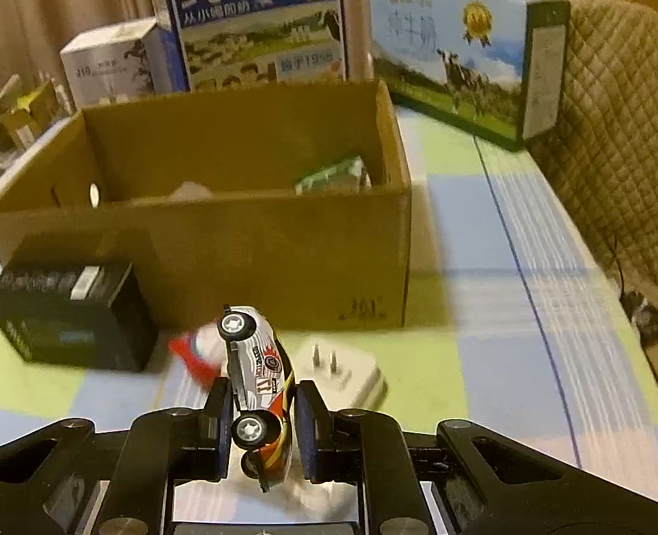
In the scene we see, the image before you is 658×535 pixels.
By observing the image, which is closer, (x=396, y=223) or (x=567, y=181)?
(x=396, y=223)

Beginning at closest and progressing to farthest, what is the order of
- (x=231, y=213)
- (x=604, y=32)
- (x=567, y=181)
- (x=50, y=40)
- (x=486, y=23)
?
(x=231, y=213) → (x=486, y=23) → (x=604, y=32) → (x=567, y=181) → (x=50, y=40)

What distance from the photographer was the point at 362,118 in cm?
47.1

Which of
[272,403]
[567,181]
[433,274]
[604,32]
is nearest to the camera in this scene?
[272,403]

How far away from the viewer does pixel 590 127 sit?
697mm

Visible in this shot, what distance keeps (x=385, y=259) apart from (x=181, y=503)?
208 millimetres

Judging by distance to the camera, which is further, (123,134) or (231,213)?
(123,134)

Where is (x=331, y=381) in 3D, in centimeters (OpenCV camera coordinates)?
(0.2, 7.2, 30.0)

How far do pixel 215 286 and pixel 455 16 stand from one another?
1.533ft

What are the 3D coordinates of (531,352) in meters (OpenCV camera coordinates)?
(0.159, 0.064, 0.346)

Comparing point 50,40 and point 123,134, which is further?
point 50,40

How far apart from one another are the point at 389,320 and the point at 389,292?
2.9 centimetres

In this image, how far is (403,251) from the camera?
1.053 feet

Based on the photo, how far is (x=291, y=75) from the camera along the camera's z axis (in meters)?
0.578

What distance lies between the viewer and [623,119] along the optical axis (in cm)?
69.6

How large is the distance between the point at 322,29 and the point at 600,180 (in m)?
0.556

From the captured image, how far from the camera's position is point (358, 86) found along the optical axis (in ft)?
1.472

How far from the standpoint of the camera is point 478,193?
1.701 feet

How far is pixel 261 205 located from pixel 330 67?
38.2 cm

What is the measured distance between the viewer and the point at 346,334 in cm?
37.1

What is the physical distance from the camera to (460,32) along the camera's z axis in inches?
21.75

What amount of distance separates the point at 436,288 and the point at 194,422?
1.101ft

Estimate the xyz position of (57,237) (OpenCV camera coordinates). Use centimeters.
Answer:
(-20.1, -2.4, 31.5)
